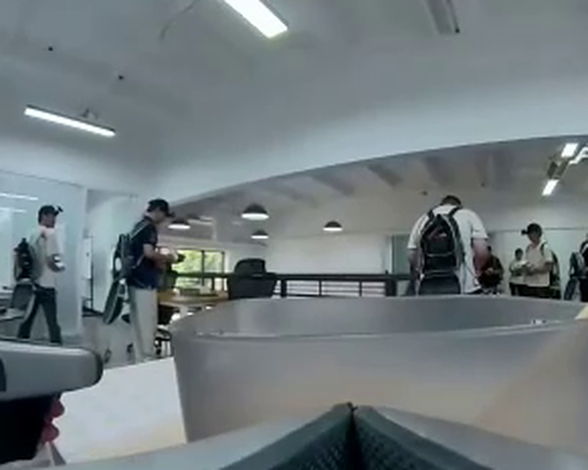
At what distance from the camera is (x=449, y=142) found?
2769 millimetres

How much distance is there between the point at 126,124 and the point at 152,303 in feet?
13.803

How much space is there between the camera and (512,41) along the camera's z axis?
7.873 ft

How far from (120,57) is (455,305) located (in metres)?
5.118

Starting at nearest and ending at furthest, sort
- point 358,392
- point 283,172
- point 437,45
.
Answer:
point 358,392 < point 437,45 < point 283,172

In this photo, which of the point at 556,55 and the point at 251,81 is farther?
the point at 251,81

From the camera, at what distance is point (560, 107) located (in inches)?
82.98

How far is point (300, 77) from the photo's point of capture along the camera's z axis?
404.0 cm

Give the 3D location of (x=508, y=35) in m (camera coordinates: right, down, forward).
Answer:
(2.150, -2.177, 2.427)

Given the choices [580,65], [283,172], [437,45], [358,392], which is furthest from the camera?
[283,172]

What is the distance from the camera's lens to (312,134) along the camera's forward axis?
3.834 m

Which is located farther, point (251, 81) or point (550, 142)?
point (251, 81)

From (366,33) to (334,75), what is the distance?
0.668 m

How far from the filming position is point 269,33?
2298 millimetres

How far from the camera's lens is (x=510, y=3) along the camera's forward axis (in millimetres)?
2227

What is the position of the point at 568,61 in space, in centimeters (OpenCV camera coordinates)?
(258.8, -178.7, 204.8)

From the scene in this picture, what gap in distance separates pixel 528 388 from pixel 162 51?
4.884 metres

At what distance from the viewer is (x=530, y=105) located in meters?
2.289

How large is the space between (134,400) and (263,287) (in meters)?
2.441

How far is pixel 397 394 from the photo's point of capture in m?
0.149

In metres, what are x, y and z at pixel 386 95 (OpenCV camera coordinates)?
(1.022, -1.619, 3.243)

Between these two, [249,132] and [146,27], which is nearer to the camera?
[146,27]

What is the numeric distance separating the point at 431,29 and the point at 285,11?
1659 millimetres
